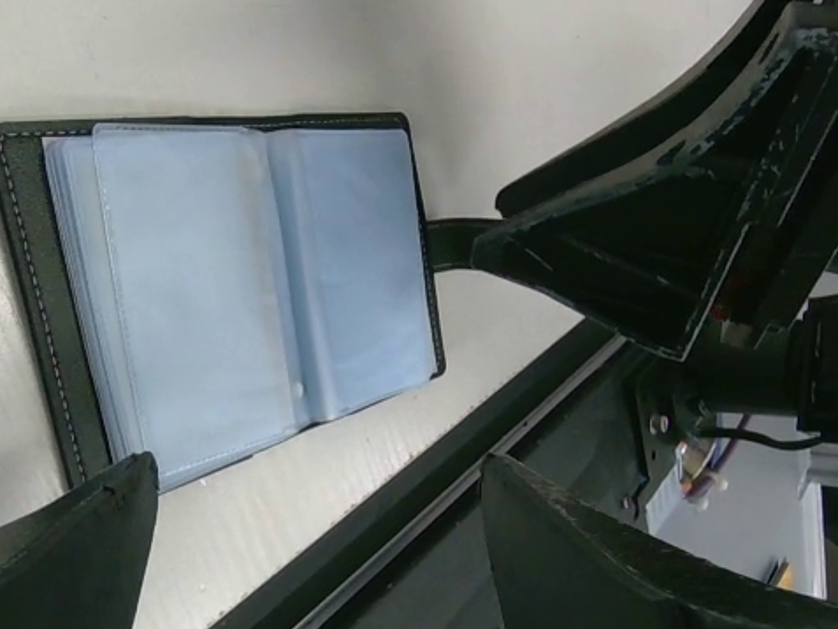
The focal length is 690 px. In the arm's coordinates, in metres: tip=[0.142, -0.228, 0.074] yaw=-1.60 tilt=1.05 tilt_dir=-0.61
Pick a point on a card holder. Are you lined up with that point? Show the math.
Card holder: at (252, 347)
Where the gripper would land if it went straight down: (166, 438)
Error right in the image ≈ 0.029 m
Error up in the image ≈ 0.025 m
Image right, in the arm's axes = (cos(yaw), sin(yaw)) = (cos(-1.60), sin(-1.60)) = (-0.029, -1.000)
Image up, in the arm's axes = (-sin(yaw), cos(yaw)) = (1.000, -0.029)
Move = error right * image right + error up * image up = 0.029 * (-0.029, -1.000) + 0.025 * (1.000, -0.029) = (0.024, -0.030) m
New position = tip + move = (0.142, -0.228) + (0.024, -0.030) = (0.166, -0.258) m
Length of the move = sqrt(0.024^2 + (-0.030)^2) = 0.038 m
Lined up (within 0.02 m)? 0.038 >= 0.02, so no
